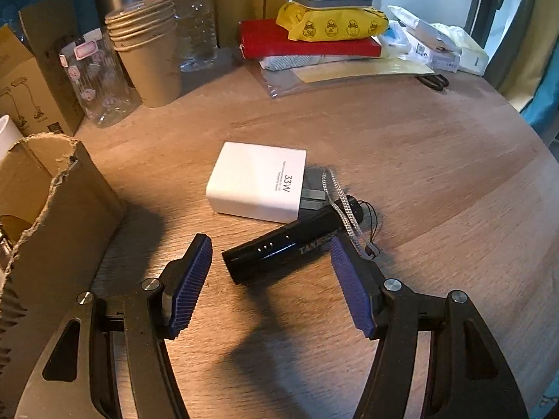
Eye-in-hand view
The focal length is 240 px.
Operator: After exchanging the positions of the white charger block seen at column 255, row 181 and the yellow wipes pack, would the camera see the yellow wipes pack as the nearer of the two?
Robot: yes
Operator: Considering only the yellow wipes pack and the white charger block seen at column 255, row 181, is the white charger block seen at column 255, row 181 in the foreground or the background?
Robot: the foreground
Operator: Tearing strips off a print of this image starting at its top, which of the white charger block seen at column 255, row 181 or the yellow wipes pack is torn away first?
Robot: the yellow wipes pack
